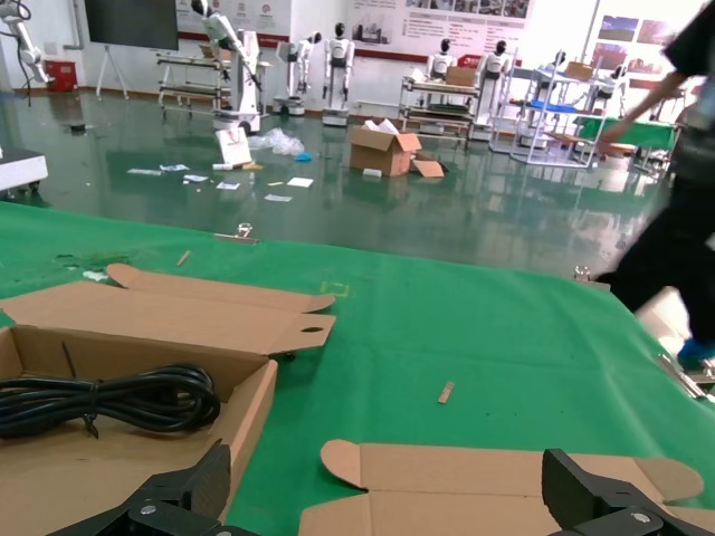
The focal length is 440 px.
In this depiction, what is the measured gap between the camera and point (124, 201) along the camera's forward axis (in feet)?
9.247

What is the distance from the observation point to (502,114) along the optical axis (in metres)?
5.185

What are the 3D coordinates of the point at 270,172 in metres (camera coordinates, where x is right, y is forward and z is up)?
(-0.761, 3.745, 0.843)

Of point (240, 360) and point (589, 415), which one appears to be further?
point (589, 415)

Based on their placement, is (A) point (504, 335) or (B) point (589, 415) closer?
(B) point (589, 415)

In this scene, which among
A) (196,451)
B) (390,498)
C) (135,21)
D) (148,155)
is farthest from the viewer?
(135,21)

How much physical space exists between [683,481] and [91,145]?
462.5 cm

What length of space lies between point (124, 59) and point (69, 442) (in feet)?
22.038

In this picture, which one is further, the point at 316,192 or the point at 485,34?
the point at 485,34

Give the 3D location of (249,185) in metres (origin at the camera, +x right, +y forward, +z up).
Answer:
(-0.852, 3.385, 0.659)

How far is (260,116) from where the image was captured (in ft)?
18.194

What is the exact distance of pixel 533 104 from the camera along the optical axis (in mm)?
4903

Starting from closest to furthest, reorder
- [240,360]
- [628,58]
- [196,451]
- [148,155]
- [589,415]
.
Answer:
[196,451] < [240,360] < [589,415] < [148,155] < [628,58]

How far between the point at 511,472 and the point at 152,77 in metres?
6.665

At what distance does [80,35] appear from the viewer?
18.354 feet

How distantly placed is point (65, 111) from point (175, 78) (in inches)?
54.74

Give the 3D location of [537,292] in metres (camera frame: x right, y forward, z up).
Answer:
(0.270, 0.663, -0.032)

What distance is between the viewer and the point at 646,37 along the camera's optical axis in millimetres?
4846

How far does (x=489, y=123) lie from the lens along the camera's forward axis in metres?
5.366

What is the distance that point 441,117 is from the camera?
17.688ft

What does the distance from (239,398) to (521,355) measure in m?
0.330

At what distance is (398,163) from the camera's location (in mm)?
4080

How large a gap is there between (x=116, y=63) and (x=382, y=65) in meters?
3.495
